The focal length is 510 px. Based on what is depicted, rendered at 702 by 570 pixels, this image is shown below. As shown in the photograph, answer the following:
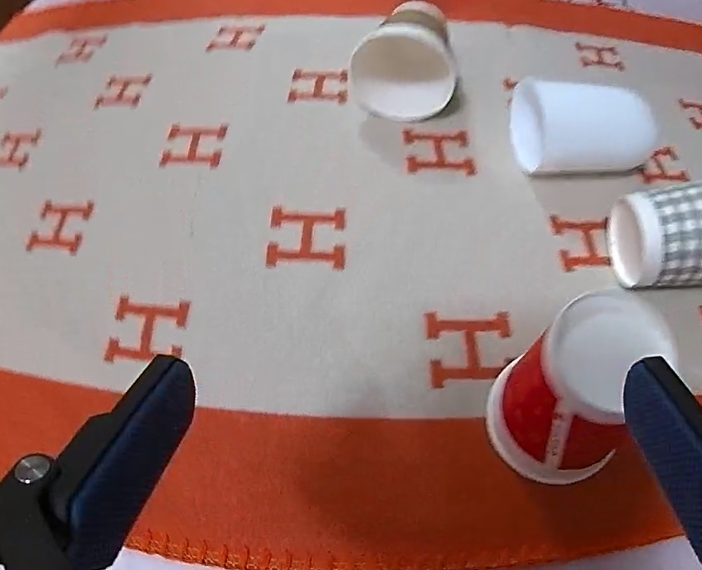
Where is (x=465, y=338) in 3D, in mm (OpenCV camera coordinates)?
(60, 29, 265)

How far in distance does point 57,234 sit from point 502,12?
1.499 feet

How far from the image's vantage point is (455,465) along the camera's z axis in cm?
22.8

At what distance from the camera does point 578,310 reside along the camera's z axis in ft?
0.61

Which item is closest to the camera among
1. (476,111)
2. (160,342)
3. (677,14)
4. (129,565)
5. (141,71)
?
(129,565)

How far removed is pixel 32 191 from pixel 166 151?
4.45 inches

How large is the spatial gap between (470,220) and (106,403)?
0.24 m

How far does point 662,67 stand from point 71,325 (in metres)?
0.55

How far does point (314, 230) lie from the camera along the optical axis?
30.5 cm

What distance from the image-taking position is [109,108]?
14.88 inches

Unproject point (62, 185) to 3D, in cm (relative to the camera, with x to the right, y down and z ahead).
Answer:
(-21.5, -6.6, 33.1)

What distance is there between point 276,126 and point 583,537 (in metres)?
0.32

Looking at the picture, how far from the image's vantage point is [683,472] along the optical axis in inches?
2.89

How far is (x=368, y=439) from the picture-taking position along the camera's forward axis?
237 millimetres

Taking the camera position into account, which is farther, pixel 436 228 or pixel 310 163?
pixel 310 163

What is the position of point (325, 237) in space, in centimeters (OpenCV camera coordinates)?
(-1.5, -2.8, 30.2)

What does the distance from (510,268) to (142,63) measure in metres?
0.37

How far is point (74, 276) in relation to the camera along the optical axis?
0.946 ft

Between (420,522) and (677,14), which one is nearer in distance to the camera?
(420,522)

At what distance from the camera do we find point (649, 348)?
0.568 ft

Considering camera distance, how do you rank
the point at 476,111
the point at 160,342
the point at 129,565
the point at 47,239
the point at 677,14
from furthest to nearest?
the point at 677,14 > the point at 476,111 > the point at 47,239 > the point at 160,342 > the point at 129,565

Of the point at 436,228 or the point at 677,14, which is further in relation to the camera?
the point at 677,14

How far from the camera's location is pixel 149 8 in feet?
1.56
